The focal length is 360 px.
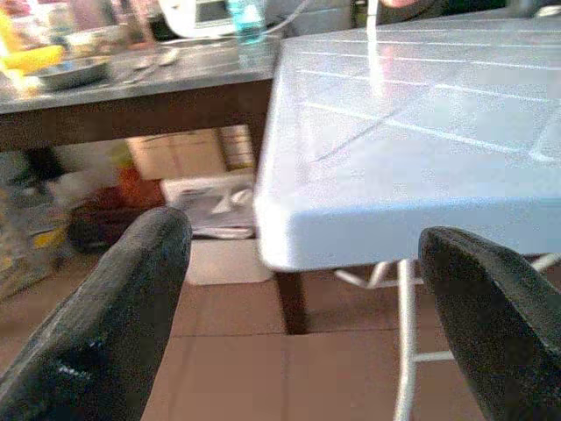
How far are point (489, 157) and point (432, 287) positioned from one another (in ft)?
0.55

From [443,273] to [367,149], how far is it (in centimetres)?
17.9

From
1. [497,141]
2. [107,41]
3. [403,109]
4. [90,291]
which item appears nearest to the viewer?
[90,291]

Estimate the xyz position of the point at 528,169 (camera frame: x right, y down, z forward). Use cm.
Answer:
(14.4, -2.4, 21.0)

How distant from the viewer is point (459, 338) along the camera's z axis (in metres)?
0.08

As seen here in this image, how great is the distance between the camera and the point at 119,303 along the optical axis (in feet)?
0.20

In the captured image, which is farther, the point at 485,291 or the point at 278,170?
the point at 278,170

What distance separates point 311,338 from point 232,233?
1.185 feet

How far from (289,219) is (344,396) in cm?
76.2

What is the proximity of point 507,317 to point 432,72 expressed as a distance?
1.369 ft

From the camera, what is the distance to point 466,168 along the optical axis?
0.718 feet

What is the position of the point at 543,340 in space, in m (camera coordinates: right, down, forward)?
(0.043, 0.022, 0.059)

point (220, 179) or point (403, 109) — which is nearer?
point (403, 109)

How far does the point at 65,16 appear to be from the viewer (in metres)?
0.99

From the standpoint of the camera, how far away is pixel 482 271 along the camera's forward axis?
0.246 ft

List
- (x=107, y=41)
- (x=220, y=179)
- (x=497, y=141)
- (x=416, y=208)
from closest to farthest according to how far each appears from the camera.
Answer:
(x=416, y=208) → (x=497, y=141) → (x=107, y=41) → (x=220, y=179)

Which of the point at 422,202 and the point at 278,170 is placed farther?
the point at 278,170

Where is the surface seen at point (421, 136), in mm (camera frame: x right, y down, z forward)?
(102, -55, 267)

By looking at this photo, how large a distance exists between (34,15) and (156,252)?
1.28m

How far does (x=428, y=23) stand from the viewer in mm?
763

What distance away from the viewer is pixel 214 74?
1.910ft

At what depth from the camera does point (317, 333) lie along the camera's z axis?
3.169 feet

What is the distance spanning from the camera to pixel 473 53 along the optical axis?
47.1 centimetres
